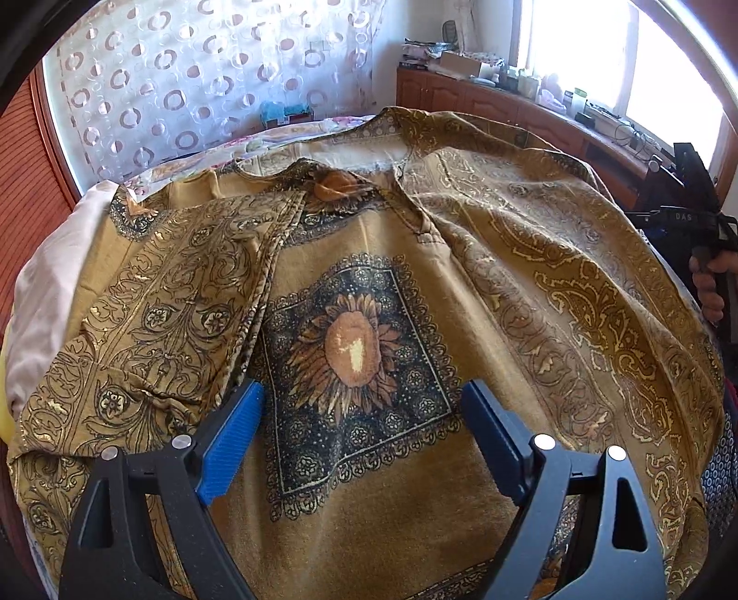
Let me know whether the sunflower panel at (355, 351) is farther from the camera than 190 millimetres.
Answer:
No
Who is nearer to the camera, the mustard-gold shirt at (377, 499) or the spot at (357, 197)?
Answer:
The mustard-gold shirt at (377, 499) is closer to the camera.
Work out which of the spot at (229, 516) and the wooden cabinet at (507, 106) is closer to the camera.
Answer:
That's the spot at (229, 516).
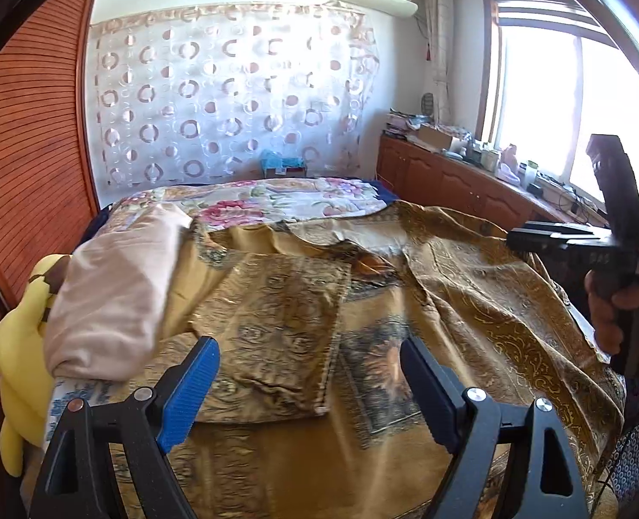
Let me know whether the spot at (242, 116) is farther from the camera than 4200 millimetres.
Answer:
No
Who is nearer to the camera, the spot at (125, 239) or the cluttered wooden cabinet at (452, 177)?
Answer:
The spot at (125, 239) is closer to the camera.
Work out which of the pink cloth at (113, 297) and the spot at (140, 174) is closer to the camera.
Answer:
That's the pink cloth at (113, 297).
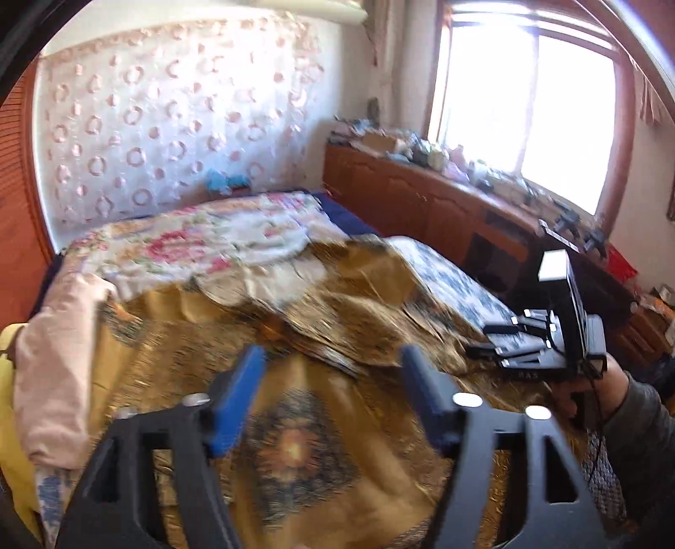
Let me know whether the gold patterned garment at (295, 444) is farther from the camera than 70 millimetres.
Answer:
Yes
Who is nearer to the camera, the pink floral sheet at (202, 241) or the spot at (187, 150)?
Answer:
The pink floral sheet at (202, 241) is closer to the camera.
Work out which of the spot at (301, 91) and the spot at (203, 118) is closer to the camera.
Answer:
That's the spot at (203, 118).
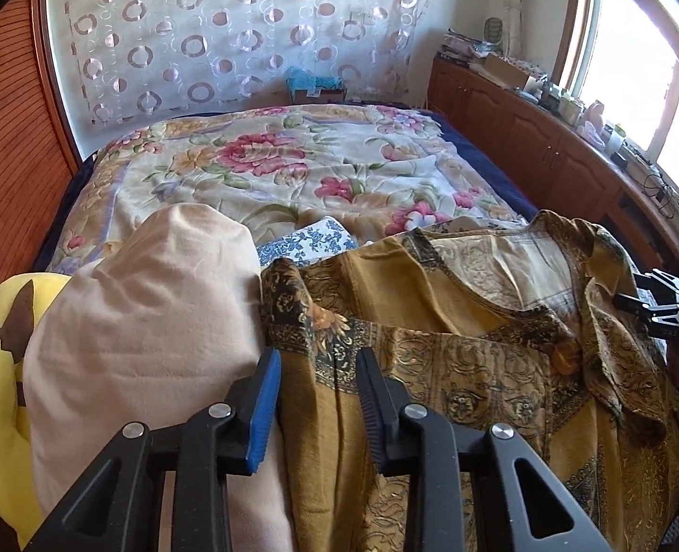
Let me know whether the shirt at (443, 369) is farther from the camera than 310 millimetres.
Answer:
No
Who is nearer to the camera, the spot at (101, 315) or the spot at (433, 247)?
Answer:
The spot at (101, 315) is closer to the camera.
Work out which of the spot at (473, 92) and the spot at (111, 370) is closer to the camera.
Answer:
That's the spot at (111, 370).
